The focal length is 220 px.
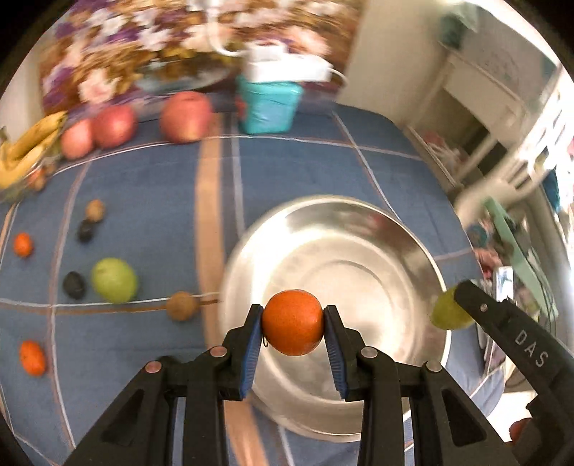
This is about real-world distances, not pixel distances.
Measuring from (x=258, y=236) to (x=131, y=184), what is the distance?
0.610 ft

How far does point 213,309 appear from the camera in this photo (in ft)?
0.597

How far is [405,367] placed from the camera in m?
0.067

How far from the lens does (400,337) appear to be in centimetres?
20.6

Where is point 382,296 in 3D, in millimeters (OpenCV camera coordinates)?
(103, 50, 226)

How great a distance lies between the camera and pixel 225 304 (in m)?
0.156

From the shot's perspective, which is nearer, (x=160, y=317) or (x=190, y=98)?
(x=160, y=317)

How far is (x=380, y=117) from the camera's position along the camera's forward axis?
1.451 feet

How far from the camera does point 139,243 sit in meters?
0.188

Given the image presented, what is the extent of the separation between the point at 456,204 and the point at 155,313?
0.510 meters

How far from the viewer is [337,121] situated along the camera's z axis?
14.52 inches

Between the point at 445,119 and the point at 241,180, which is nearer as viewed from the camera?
the point at 241,180

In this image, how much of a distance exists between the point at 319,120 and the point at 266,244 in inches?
11.50

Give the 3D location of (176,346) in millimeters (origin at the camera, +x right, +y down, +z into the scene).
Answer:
(-98, 82, 160)

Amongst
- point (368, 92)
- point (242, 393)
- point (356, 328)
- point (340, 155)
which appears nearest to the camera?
point (242, 393)

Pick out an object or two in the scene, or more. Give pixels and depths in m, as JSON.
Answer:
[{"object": "steel bowl", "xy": [358, 229], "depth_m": 0.242}, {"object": "teal box", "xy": [267, 104], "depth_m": 0.252}, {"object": "green apple", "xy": [113, 280], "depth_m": 0.132}, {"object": "brown kiwi", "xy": [180, 304], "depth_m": 0.159}]

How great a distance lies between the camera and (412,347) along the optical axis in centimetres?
20.0

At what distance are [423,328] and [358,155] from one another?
278mm
